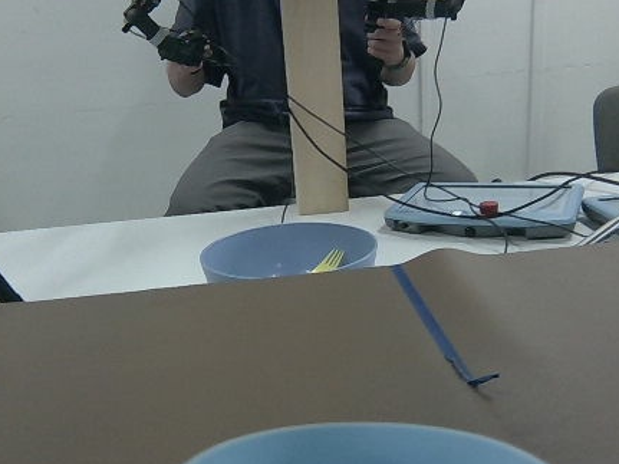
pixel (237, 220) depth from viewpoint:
1.23 metres.
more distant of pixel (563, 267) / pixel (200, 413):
Pixel (563, 267).
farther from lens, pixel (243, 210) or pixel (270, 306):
Pixel (243, 210).
